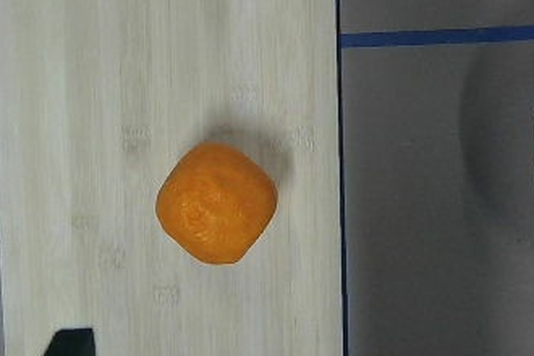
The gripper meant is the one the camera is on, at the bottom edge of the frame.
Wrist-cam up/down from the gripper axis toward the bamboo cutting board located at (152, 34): up
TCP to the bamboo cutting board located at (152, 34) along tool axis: 36.8 cm
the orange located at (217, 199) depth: 46.3 cm
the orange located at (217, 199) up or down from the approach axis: down
